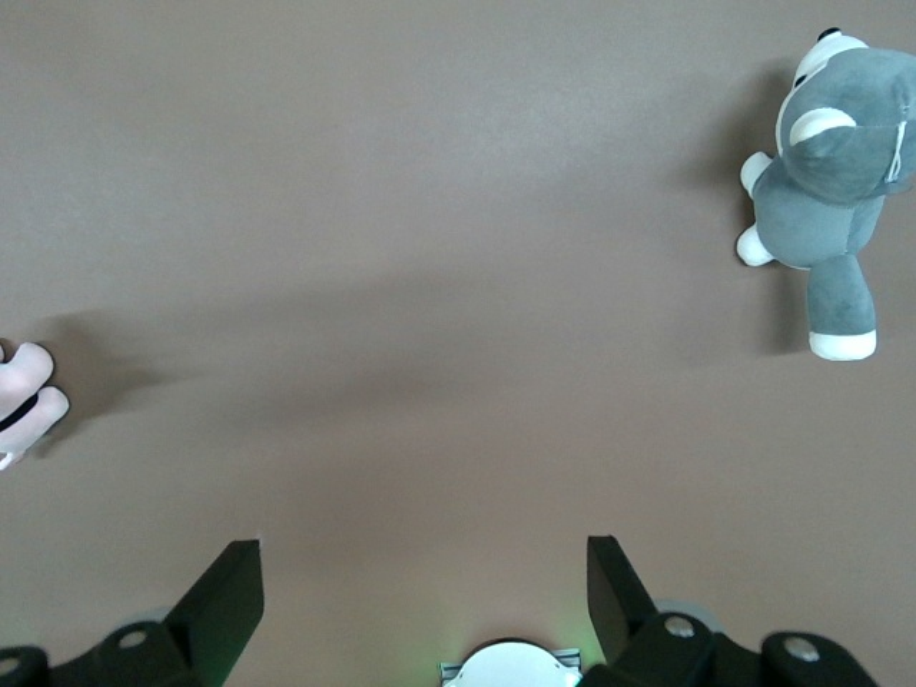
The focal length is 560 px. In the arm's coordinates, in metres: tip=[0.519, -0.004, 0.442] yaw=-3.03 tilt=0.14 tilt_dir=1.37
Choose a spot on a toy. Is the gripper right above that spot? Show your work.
Toy: pixel (848, 115)
Where the gripper would land: (465, 297)
Offset right in the image ~ 0.286 m
Offset up in the image ~ 0.159 m
Image right, in the arm's axes = (cos(yaw), sin(yaw)) = (cos(-3.03), sin(-3.03)) = (-0.994, -0.111)
Image up, in the arm's axes = (-sin(yaw), cos(yaw)) = (0.111, -0.994)
Move = offset right * image right + offset up * image up = 0.286 * (-0.994, -0.111) + 0.159 * (0.111, -0.994) = (-0.267, -0.190) m
Target = tip + move = (0.519, -0.004) + (-0.267, -0.190) = (0.252, -0.194) m
Distance to move = sqrt((-0.267)**2 + (-0.190)**2) = 0.328 m
Lined up (within 0.02 m)? 0.328 >= 0.02, so no
